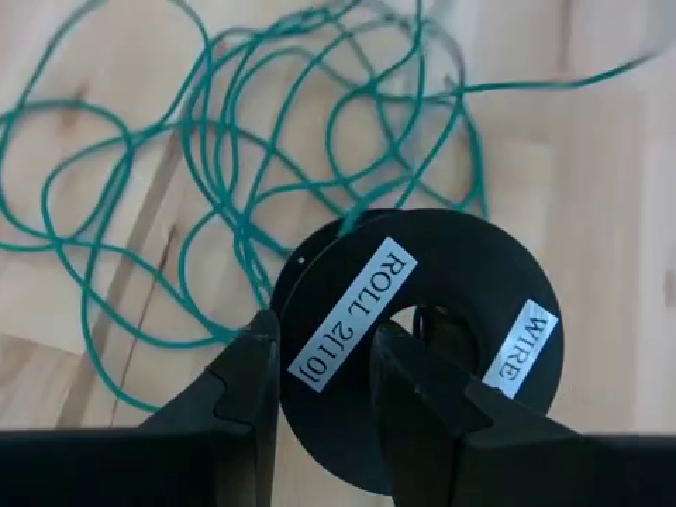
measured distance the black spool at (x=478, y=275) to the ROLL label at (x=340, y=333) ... 36 millimeters.
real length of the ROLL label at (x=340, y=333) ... 37 millimeters.
